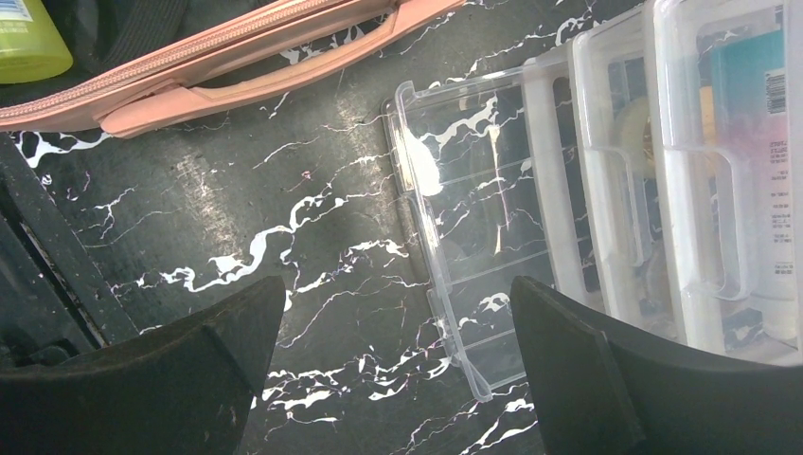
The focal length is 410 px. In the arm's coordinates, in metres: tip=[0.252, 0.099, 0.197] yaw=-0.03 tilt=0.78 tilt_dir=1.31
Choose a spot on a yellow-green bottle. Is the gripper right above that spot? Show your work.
Yellow-green bottle: at (34, 54)
Spot straight below the gripper: (344, 229)
Error right in the image ≈ -0.172 m
Error up in the image ≈ 0.106 m
Image right, in the arm's axes = (cos(yaw), sin(yaw)) = (cos(-0.03), sin(-0.03)) = (1.000, -0.030)
Image up, in the arm's axes = (-sin(yaw), cos(yaw)) = (0.030, 1.000)
Move = error right × image right + error up × image up = -0.172 × (1.000, -0.030) + 0.106 × (0.030, 1.000) = (-0.169, 0.111) m
Goal = tip + move = (0.252, 0.099) + (-0.169, 0.111) = (0.083, 0.210) m
Length of the move = √((-0.169)² + 0.111²) = 0.202 m
Lined up (within 0.02 m)? 0.202 ≥ 0.02, so no
